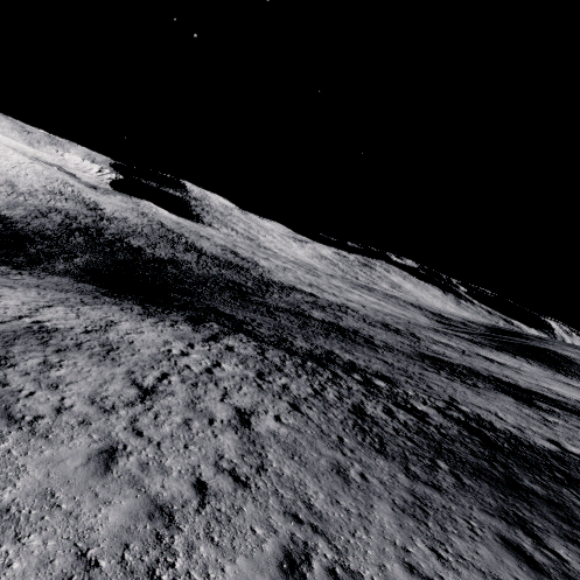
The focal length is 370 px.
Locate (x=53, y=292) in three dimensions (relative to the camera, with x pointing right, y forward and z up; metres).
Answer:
(-18.34, 28.58, -0.14)

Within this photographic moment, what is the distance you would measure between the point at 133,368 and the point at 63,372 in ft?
8.63

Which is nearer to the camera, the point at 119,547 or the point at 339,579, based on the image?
the point at 119,547

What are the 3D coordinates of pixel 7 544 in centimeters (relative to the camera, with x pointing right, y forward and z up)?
(-382, 525, -341)

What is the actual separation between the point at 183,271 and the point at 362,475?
55367mm

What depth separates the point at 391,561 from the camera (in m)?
7.50

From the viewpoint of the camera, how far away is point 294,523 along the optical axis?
25.4ft

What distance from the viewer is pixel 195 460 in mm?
8863

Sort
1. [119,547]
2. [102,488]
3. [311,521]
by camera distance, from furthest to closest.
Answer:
[311,521] → [102,488] → [119,547]

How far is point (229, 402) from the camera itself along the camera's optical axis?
1323 cm

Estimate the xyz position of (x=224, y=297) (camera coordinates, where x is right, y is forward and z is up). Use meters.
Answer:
(-8.22, 46.71, -0.78)

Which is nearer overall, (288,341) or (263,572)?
(263,572)

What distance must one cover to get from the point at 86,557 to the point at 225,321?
1027 inches

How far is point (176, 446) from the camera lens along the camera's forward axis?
363 inches

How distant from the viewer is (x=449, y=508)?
10.2m

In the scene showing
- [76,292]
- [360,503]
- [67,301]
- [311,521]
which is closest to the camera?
[311,521]

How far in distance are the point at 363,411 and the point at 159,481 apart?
34.7 ft

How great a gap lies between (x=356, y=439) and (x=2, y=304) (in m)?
18.3

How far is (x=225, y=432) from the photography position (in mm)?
10815

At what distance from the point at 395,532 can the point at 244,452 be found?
3872 millimetres

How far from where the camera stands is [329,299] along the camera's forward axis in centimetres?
7533

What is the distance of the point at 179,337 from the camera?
21156 mm

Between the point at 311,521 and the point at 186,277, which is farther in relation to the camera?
the point at 186,277
